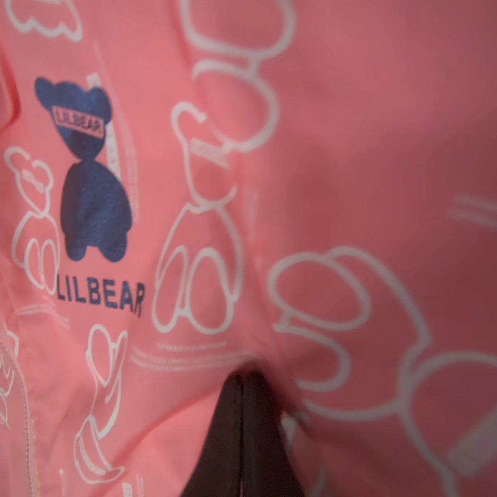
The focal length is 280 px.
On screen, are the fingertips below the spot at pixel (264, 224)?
yes

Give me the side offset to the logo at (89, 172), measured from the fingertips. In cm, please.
left by 5.7

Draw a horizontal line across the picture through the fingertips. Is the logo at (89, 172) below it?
no

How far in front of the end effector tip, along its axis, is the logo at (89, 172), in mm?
41

